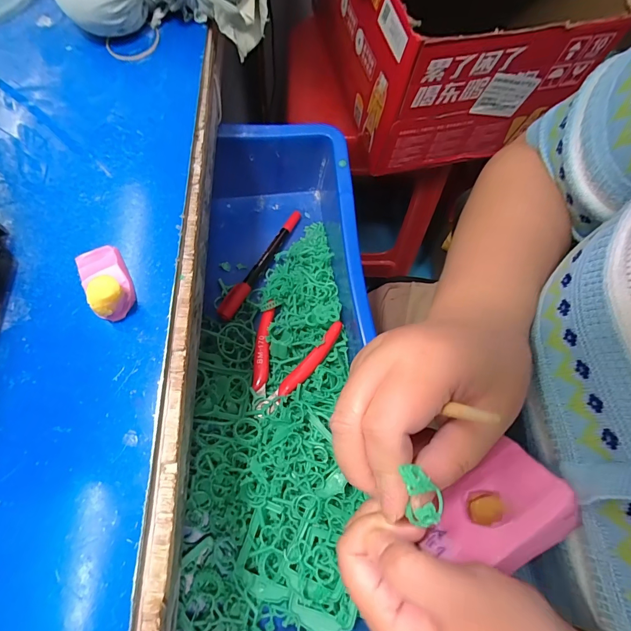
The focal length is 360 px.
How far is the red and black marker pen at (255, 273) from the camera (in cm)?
35.3
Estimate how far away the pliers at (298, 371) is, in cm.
32.4
